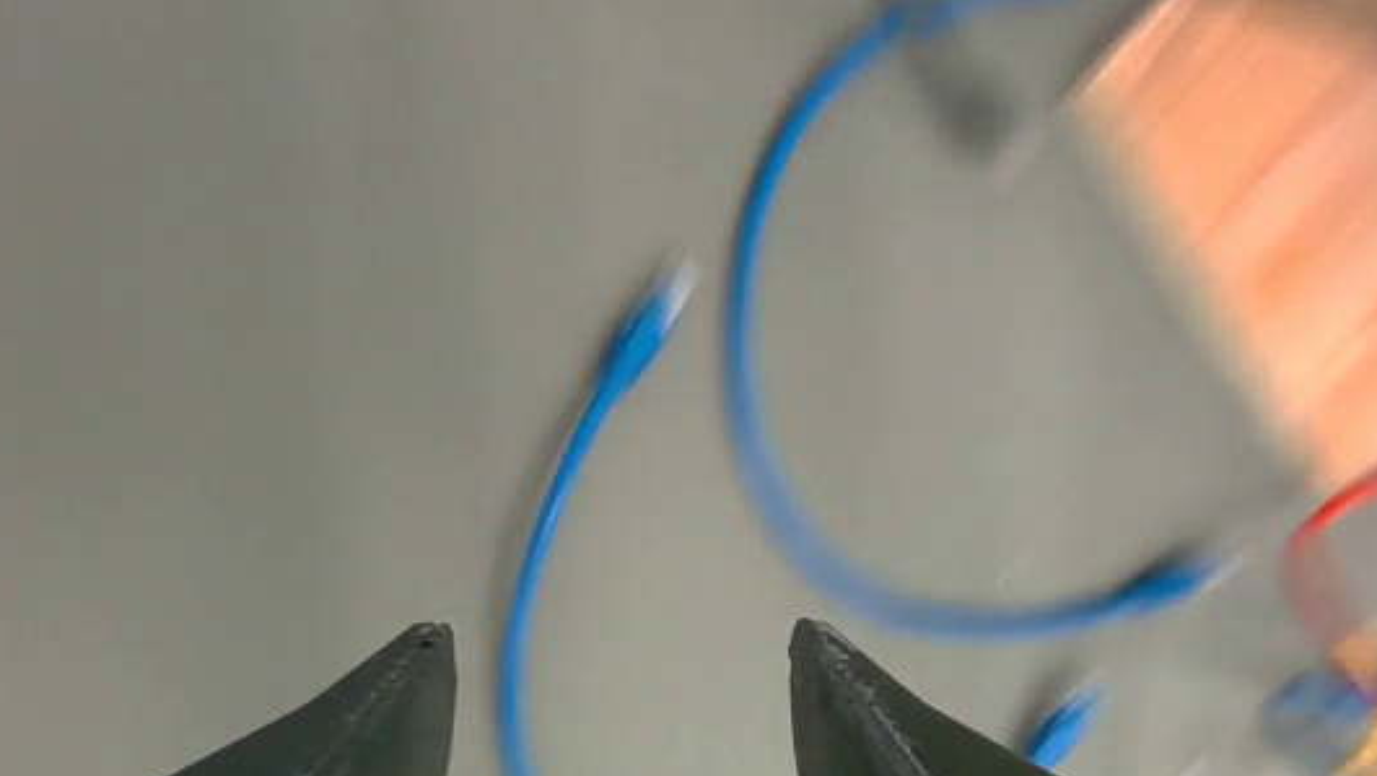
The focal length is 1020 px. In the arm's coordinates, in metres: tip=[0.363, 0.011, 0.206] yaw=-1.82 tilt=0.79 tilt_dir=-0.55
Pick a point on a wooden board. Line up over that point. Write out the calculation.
Wooden board: pixel (1259, 112)
Spot straight below the gripper: (457, 512)
Error right in the image ≈ 0.295 m
Error up in the image ≈ 0.140 m
Image right, in the arm's axes = (cos(yaw), sin(yaw)) = (cos(-1.82), sin(-1.82)) = (-0.247, -0.969)
Image up, in the arm's axes = (-sin(yaw), cos(yaw)) = (0.969, -0.247)
Move = error right · image right + error up · image up = 0.295 · (-0.247, -0.969) + 0.140 · (0.969, -0.247) = (0.063, -0.320) m
Target = tip + move = (0.363, 0.011) + (0.063, -0.320) = (0.426, -0.309) m
Distance to move = √(0.063² + (-0.320)²) = 0.326 m
Lined up to begin with (within 0.02 m)? 0.326 ≥ 0.02, so no
